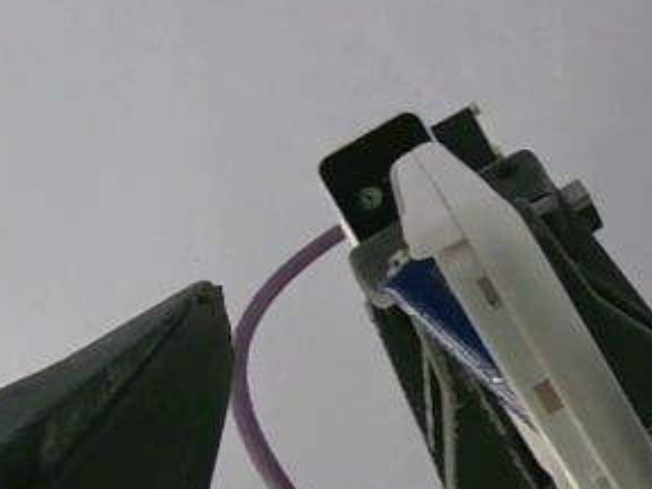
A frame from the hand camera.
Is the spot at pixel (306, 342) nearer to the point the photo was taken from than the spot at pixel (623, 429)? (yes/no)
Answer: no
what depth is the spot at pixel (426, 299) at
Answer: It's 0.147 m away.
If I'm looking through this camera, how far away is the spot at pixel (324, 367)?
Answer: Approximately 0.681 m.
